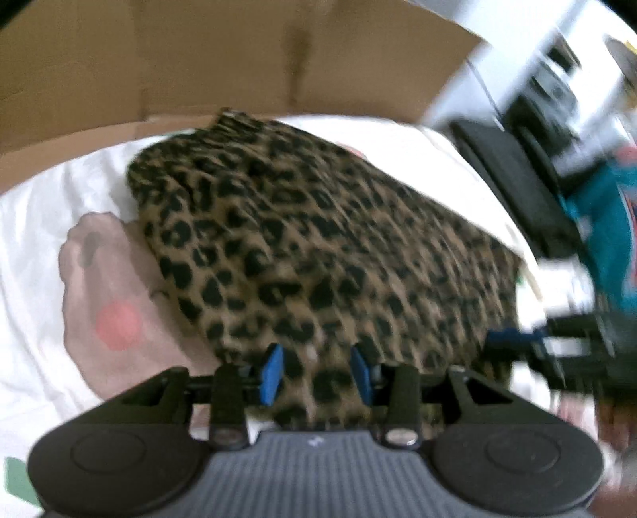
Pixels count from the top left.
the spot at pixel (228, 395) z distance from camera:
74 millimeters
the spot at pixel (99, 308) camera distance:
188 millimeters
the spot at pixel (228, 395)–the spot at pixel (497, 181) distance:
499 millimeters
Euclidean the spot at pixel (451, 230)–the spot at pixel (99, 308):
364 millimeters
the spot at pixel (188, 125) depth estimate:
340 millimeters
